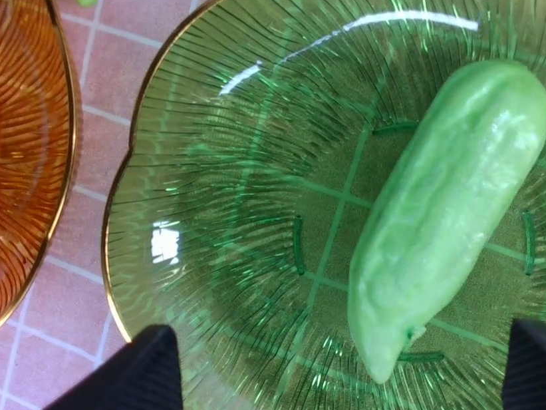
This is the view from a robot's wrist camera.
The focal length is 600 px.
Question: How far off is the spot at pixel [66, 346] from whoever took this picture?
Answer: around 0.316 m

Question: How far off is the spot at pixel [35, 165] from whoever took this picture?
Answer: around 0.308 m

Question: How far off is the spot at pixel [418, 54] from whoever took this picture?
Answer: around 0.245 m

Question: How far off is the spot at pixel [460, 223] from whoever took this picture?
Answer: around 0.206 m

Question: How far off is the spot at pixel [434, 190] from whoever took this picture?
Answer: around 0.207 m

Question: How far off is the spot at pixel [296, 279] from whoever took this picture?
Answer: around 0.275 m

